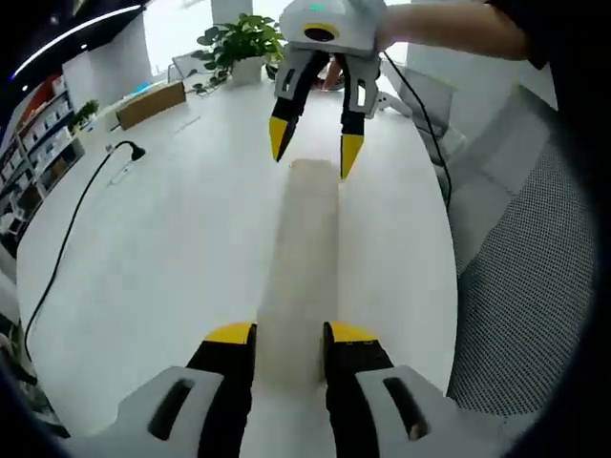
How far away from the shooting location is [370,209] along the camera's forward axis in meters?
0.23

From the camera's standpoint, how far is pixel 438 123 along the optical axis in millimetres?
1073

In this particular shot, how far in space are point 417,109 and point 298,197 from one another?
1.39m

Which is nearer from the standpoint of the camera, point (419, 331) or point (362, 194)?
point (419, 331)

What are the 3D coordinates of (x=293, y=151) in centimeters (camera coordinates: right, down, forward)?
(-0.7, -12.7, 30.7)

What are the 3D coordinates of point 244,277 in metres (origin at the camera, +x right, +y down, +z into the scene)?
(-0.049, 0.043, 0.178)

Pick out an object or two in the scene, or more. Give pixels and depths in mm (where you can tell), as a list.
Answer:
- mesh chair [525, 286]
- cardboard box [148, 103]: 501 mm
- potted plant [243, 43]
- black cable [70, 229]
- white table [172, 239]: 202 mm

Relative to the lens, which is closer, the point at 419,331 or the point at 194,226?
the point at 419,331

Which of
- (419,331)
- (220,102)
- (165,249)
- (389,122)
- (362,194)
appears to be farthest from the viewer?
(220,102)

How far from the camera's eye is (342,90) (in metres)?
0.60

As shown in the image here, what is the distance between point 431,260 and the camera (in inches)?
7.41

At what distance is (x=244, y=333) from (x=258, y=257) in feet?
0.33

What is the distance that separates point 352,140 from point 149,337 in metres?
0.27

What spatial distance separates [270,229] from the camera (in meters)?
0.21

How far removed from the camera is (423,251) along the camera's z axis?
0.20 metres

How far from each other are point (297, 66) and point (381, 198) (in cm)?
18.7

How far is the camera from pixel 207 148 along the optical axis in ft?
1.05

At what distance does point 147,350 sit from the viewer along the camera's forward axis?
124mm
